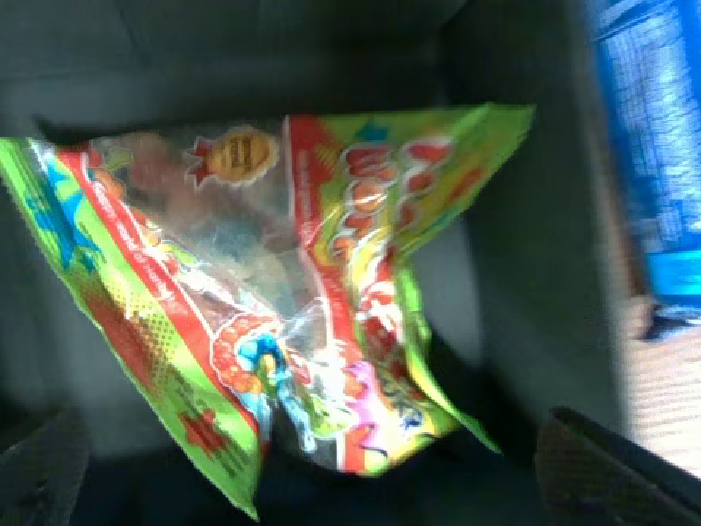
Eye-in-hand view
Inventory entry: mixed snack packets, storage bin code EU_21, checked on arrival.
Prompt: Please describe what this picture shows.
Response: The picture shows a shiny, colourful packet with cartoon figures lying in a dark container, with a blue package partly visible outside it and dark gripper tips at the lower corners.

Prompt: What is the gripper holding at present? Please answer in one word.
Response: Nothing

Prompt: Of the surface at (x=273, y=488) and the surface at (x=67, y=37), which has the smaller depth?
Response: The surface at (x=67, y=37).

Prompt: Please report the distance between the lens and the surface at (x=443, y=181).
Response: 158 mm.

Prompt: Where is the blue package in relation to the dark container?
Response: The blue package is next to the dark container, on its right.

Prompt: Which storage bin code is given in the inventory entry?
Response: The storage bin code is EU_21.

